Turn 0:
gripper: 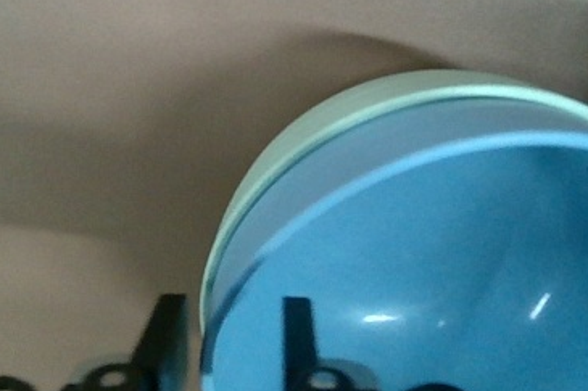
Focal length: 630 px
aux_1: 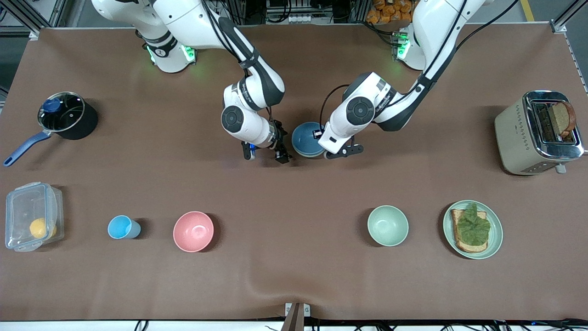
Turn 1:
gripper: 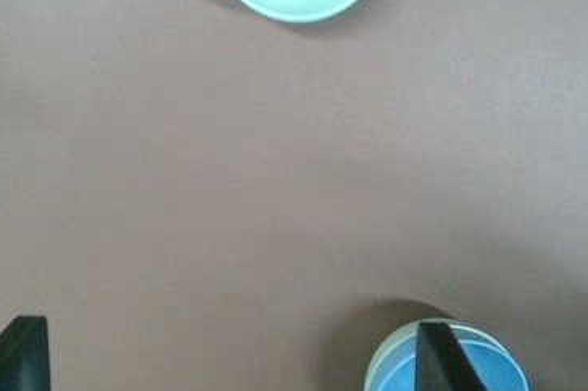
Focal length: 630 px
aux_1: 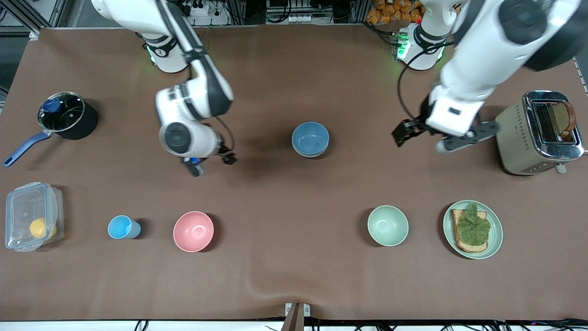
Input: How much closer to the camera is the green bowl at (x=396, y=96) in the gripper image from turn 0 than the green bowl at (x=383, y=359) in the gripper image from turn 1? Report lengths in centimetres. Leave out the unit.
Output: 35.2
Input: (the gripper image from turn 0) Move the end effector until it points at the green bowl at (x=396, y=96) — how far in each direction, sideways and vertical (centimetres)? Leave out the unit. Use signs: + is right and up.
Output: [+4.2, +6.8]
